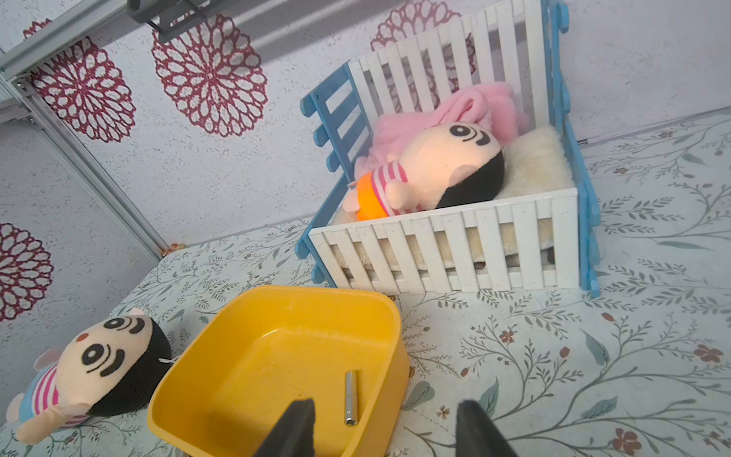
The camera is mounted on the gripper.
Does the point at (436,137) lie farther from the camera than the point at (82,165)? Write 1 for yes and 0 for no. 0
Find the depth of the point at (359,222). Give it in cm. Approximately 36.0 cm.
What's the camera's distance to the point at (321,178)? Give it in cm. Estimated at 67.6 cm.
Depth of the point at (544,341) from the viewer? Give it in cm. It's about 28.1 cm away.
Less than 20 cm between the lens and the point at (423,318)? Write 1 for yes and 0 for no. 0
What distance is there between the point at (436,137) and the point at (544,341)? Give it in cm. Around 20.9 cm.
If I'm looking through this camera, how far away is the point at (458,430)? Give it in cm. Close to 8.7 cm.
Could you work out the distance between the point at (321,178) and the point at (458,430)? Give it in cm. It comes to 61.7 cm.
